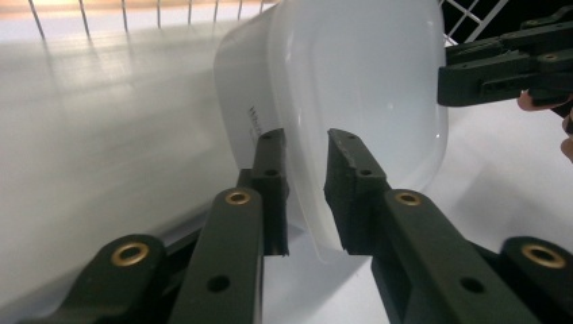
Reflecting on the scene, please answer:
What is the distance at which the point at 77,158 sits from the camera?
14.4 cm

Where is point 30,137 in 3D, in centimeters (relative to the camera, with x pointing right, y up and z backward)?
(-12.6, 1.2, -14.3)

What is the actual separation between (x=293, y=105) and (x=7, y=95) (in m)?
0.16

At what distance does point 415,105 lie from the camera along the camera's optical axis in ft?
0.59

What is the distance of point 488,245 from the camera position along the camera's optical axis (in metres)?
0.22

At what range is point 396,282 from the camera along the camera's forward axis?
2.71 inches

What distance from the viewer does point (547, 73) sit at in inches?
5.85

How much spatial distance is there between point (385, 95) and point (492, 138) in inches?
8.85

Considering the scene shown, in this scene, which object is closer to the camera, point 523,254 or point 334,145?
point 523,254

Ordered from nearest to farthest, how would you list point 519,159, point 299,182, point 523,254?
point 523,254 → point 299,182 → point 519,159

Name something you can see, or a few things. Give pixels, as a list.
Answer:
- tub [358, 88]

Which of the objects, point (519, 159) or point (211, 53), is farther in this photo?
point (519, 159)

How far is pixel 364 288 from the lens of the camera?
0.17m

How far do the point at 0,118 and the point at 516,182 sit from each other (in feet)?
1.28

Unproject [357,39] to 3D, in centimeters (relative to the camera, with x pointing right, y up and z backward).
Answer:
(3.4, 5.9, -14.0)

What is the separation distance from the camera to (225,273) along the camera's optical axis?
0.175 feet

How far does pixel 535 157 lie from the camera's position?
0.32 metres

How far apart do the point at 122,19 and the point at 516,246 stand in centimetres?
29.0
